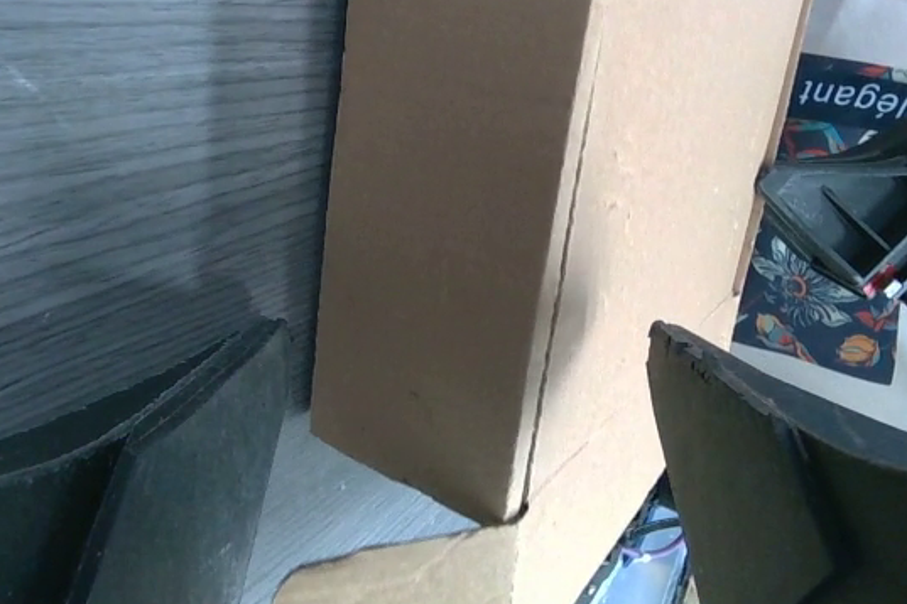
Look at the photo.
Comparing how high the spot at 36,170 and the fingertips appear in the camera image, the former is higher.
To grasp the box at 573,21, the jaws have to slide right.
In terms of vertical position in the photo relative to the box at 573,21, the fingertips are further down.
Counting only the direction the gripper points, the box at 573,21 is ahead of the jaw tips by 27 mm.
